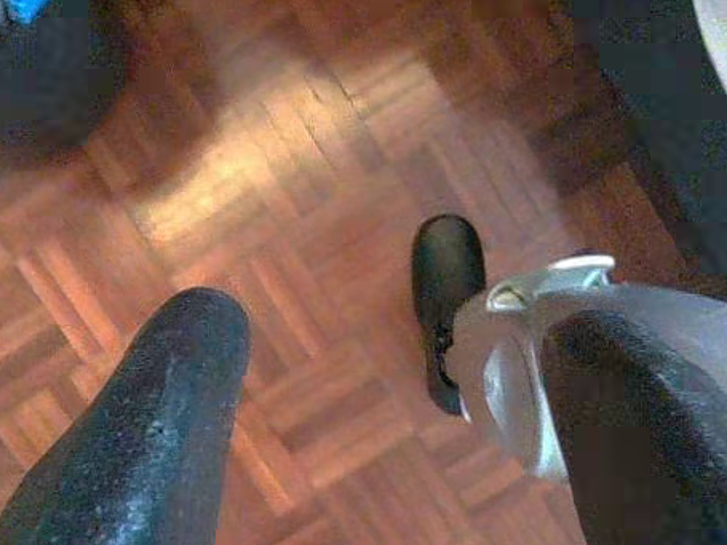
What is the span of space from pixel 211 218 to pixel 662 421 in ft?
1.99

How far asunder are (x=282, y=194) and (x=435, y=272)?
16.9 cm

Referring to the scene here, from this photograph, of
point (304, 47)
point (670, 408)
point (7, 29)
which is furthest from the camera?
point (304, 47)

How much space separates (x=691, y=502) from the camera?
0.06m

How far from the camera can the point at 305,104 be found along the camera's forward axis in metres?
0.64

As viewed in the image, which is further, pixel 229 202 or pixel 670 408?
pixel 229 202

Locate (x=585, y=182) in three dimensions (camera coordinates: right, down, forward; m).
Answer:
(0.215, -0.087, 0.640)

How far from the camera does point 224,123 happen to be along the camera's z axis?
63.7cm

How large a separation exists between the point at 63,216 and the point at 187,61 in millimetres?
199

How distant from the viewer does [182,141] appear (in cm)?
63.9

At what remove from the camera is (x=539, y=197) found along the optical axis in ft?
2.10

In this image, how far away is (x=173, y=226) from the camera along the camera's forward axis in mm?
645

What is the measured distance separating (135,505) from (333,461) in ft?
2.06

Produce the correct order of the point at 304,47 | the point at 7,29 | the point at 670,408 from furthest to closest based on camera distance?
the point at 304,47 > the point at 7,29 > the point at 670,408

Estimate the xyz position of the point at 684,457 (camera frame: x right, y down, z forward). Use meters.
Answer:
(0.033, 0.019, 0.066)

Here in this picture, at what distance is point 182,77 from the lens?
0.63 meters

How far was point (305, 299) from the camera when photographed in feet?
2.13

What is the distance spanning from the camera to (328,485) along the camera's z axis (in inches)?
26.01

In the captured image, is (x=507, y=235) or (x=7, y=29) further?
(x=507, y=235)

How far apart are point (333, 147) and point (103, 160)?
229 mm

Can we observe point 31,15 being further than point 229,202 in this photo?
No

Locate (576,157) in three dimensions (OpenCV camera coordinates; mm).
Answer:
(205, -111, 638)
